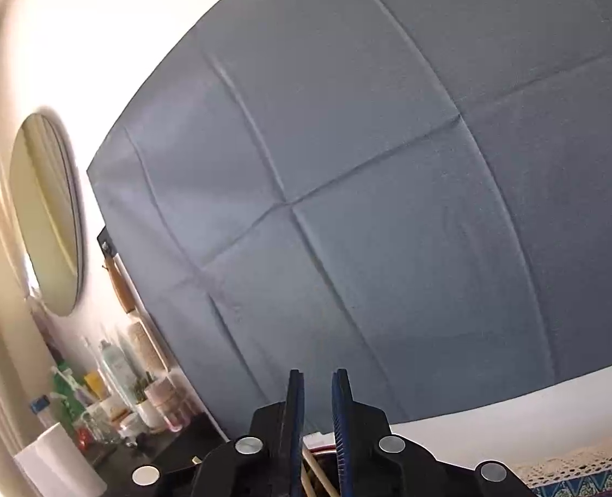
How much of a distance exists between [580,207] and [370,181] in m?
0.215

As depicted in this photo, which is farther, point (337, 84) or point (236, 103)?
point (236, 103)

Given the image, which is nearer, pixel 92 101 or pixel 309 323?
pixel 309 323

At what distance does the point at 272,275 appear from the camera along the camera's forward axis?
41.5 centimetres

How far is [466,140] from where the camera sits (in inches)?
10.88

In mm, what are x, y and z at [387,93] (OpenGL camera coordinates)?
(79, 156, -301)

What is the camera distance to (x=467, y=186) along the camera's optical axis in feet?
0.941

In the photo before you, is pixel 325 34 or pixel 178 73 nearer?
pixel 325 34

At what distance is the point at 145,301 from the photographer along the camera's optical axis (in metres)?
0.572

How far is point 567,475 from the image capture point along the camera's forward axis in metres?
0.172

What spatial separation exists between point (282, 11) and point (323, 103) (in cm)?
13.5

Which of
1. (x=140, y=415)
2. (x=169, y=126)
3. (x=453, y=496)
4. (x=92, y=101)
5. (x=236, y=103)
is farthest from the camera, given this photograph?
(x=140, y=415)

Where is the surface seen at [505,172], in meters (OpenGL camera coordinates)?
(0.183, 0.077, -0.266)

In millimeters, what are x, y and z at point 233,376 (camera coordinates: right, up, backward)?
(-119, -207, -510)

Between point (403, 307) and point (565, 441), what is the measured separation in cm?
23.2

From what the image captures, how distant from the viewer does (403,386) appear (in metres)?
0.371

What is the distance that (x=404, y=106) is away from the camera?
0.973 feet

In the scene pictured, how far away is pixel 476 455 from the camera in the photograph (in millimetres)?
271

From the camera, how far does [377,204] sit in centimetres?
33.3

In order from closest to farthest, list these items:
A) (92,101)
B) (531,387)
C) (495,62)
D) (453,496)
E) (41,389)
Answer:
(453,496)
(495,62)
(531,387)
(92,101)
(41,389)

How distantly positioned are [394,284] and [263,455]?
29.4 cm

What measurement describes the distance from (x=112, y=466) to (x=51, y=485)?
0.513 ft

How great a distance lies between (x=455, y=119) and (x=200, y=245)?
36.2 centimetres
